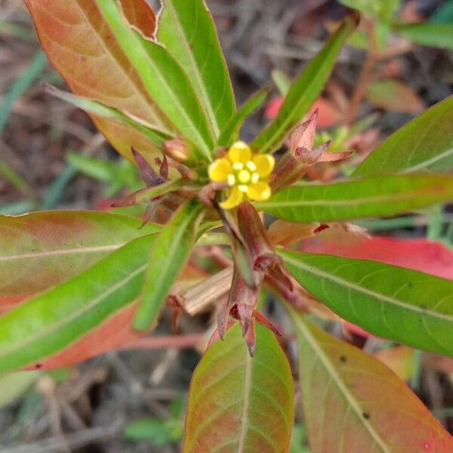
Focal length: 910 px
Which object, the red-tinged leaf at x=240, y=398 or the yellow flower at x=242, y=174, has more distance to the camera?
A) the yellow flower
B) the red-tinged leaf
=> B)
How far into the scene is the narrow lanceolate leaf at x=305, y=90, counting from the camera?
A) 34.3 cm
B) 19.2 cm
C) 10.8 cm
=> C)
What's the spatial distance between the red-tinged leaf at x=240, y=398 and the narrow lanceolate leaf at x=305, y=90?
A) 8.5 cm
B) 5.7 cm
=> B)
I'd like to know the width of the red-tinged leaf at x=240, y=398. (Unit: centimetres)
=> 1.7 cm.
